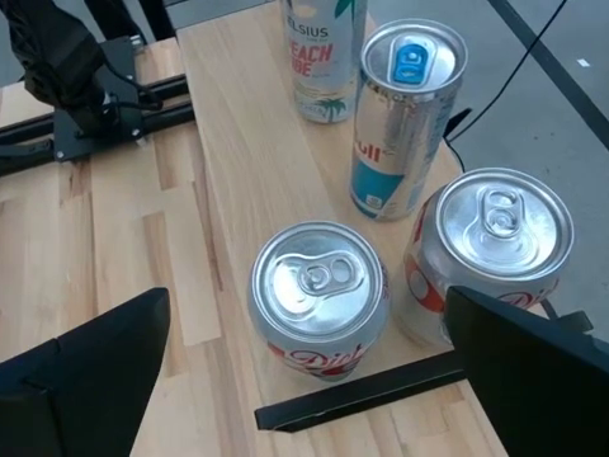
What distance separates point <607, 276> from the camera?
Estimated at 1243 mm.
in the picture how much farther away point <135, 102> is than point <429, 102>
344 mm, approximately.
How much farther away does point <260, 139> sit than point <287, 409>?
Around 129 mm deeper.
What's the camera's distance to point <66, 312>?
It's roughly 453 mm from the lens.
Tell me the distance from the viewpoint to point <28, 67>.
Somewhere near 427 mm.
